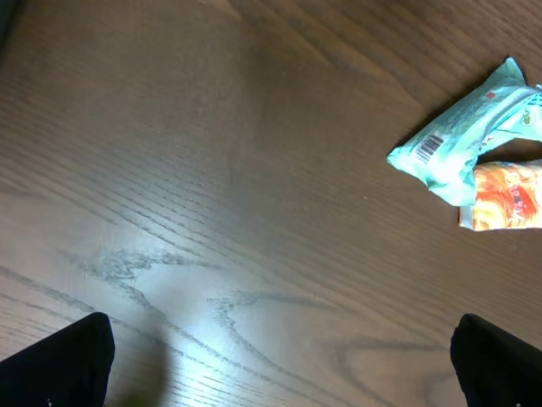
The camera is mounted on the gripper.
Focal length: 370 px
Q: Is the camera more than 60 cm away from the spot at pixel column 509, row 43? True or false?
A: false
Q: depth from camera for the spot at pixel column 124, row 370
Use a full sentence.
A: In this image, the depth of the spot at pixel column 124, row 370 is roughly 31.1 cm.
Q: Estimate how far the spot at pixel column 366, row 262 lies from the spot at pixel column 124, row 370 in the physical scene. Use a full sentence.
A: The estimated distance from the spot at pixel column 366, row 262 to the spot at pixel column 124, row 370 is 22.4 cm.
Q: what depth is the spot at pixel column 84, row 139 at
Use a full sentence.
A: The range from the camera to the spot at pixel column 84, row 139 is 27.6 cm.
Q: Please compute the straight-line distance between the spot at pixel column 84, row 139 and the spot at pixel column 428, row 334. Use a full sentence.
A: The segment joining the spot at pixel column 84, row 139 and the spot at pixel column 428, row 334 has a length of 33.5 cm.
